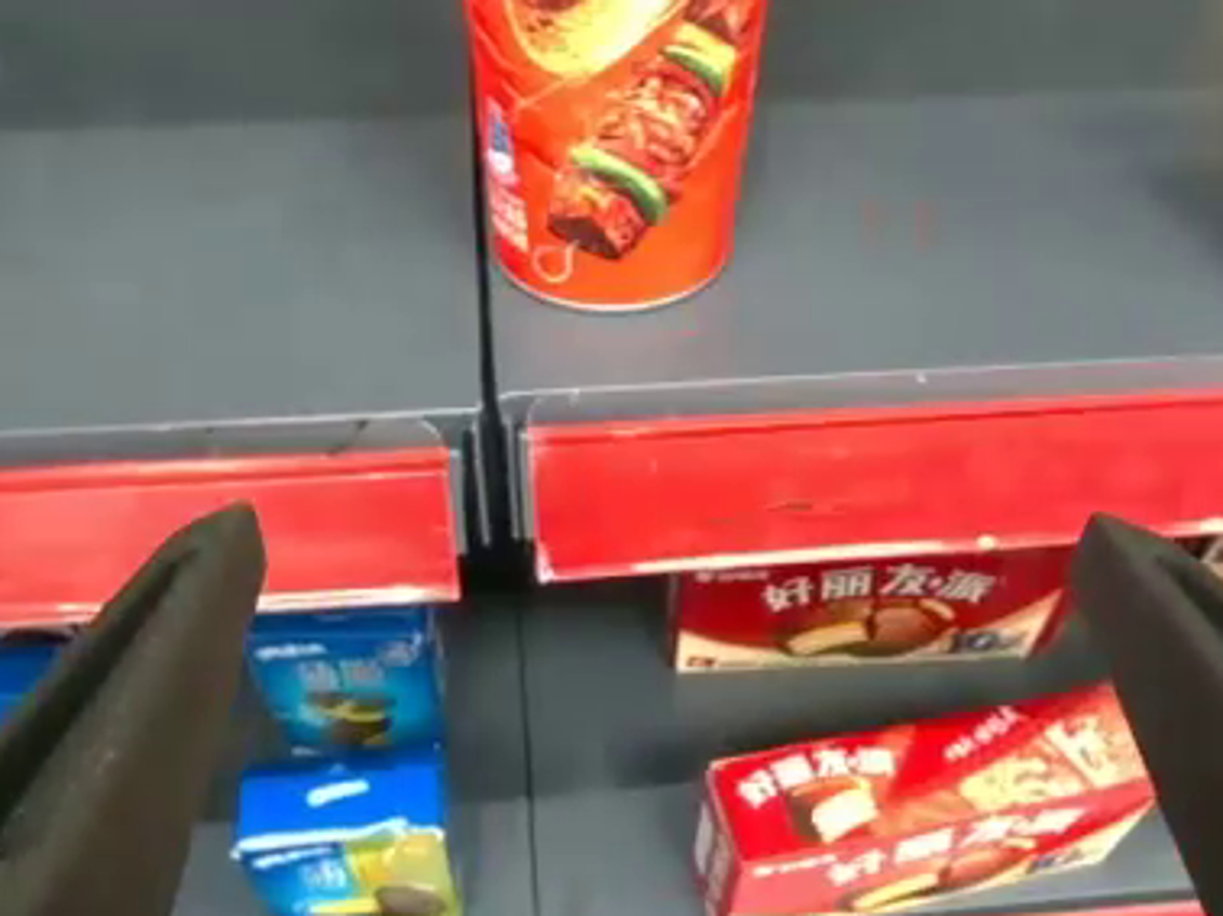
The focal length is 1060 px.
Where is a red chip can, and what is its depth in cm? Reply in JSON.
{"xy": [616, 72], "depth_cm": 24.5}
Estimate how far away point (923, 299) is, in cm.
30.4
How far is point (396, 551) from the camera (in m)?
0.28
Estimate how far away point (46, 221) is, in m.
0.31
